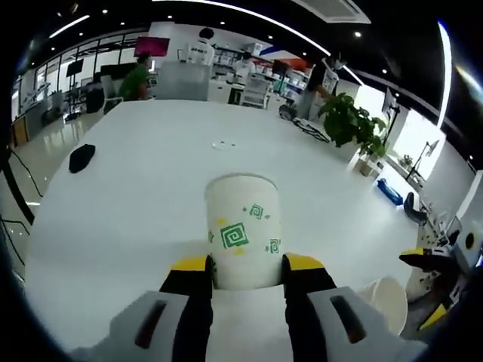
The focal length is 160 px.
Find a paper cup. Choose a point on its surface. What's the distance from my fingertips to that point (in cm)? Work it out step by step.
Where the fingertips would meet: at (242, 242), depth ≈ 12.4 cm
Paper cup: at (242, 201), depth ≈ 10.5 cm
Forward = object depth - fingertip depth = 10.5 - 12.4 = -1.9 cm
Right of the fingertips ≈ 0.1 cm
Down from the fingertips ≈ -3.7 cm
Straight-line distance = √(forward² + right² + down²) = √((-1.9)² + 0.1² + (-3.7)²) = 4.2 cm
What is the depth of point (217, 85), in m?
2.341
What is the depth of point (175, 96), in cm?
115.0
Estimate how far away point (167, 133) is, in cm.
43.1
